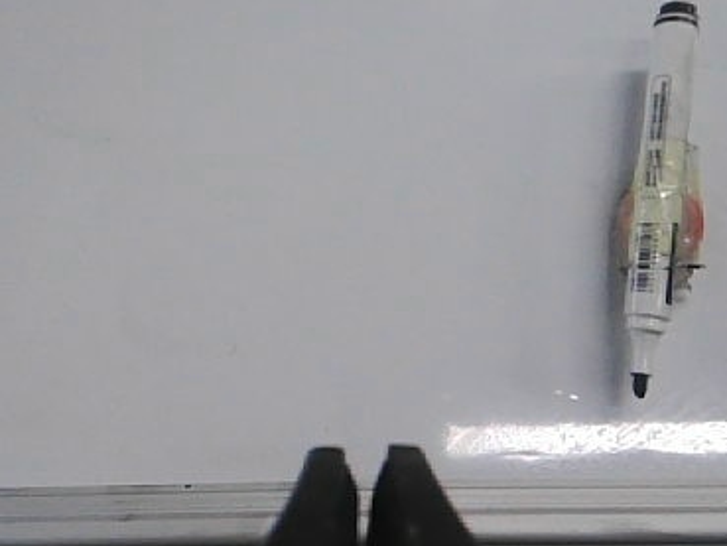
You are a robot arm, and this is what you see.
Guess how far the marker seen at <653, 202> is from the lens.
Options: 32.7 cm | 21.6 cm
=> 32.7 cm
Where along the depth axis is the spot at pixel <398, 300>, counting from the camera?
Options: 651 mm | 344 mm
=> 344 mm
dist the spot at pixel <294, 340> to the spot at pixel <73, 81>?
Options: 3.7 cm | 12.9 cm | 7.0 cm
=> 12.9 cm
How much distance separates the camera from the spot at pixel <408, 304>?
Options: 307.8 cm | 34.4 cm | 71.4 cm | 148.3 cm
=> 34.4 cm
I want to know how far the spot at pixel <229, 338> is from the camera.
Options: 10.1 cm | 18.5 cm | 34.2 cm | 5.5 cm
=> 34.2 cm
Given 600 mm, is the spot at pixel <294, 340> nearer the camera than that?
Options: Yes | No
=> Yes
